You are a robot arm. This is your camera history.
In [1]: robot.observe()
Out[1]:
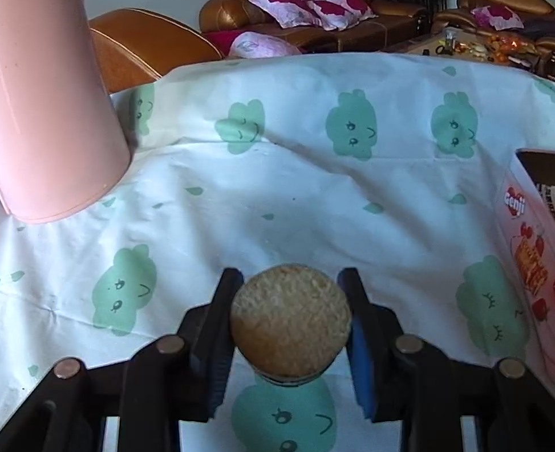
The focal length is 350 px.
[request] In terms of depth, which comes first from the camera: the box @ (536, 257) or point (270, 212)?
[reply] the box @ (536, 257)
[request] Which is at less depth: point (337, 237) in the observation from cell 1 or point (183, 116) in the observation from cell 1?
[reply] point (337, 237) in the observation from cell 1
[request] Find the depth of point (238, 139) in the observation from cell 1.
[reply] 0.291 metres
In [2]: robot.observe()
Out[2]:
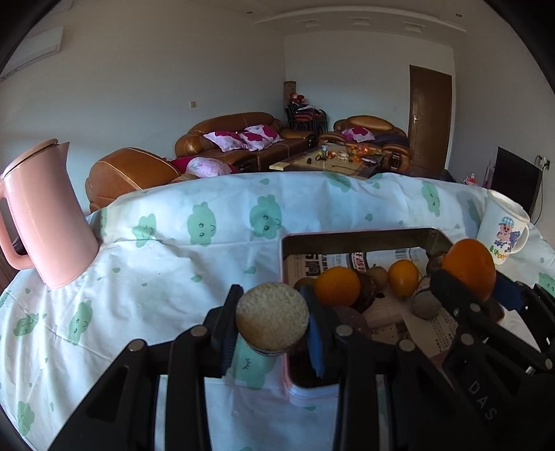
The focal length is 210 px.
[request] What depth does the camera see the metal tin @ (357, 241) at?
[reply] 0.218 metres
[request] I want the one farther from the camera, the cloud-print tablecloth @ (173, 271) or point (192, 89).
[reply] point (192, 89)
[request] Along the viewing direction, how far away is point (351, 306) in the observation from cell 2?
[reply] 0.161 metres
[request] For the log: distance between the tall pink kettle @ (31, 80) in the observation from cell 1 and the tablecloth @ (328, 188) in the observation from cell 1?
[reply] 0.234 metres
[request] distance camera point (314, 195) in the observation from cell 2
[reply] 0.286 metres
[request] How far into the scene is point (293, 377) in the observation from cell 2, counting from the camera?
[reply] 0.097 metres
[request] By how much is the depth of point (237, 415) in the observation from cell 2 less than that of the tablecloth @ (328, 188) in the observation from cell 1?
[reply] 0.137 metres
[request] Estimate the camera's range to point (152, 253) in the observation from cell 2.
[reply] 0.254 metres
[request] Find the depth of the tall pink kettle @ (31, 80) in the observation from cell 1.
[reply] 0.190 metres
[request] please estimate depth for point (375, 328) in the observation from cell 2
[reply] 0.161 metres
